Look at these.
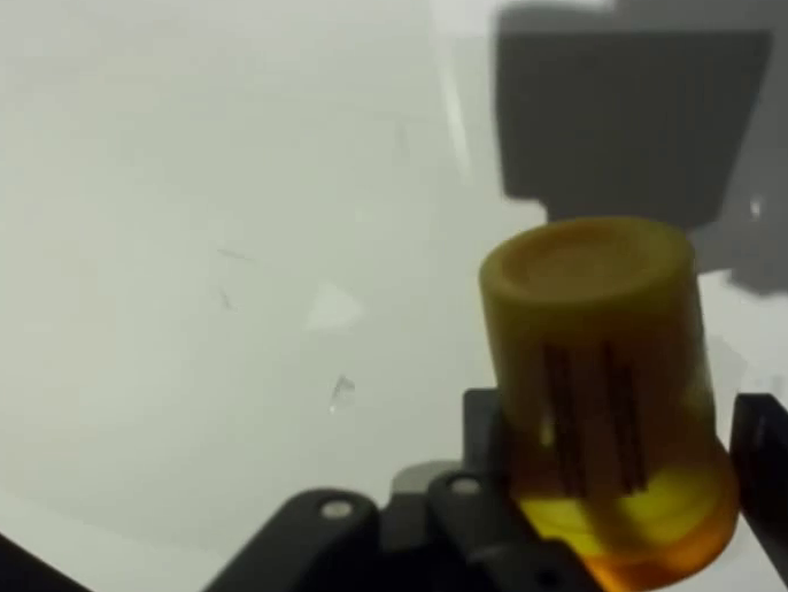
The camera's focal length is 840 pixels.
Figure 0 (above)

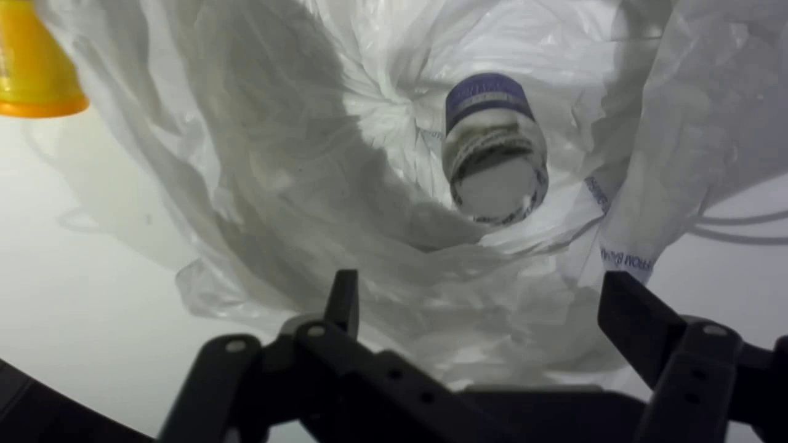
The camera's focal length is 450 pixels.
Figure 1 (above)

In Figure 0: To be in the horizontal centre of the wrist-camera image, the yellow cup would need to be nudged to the left.
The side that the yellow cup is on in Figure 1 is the left.
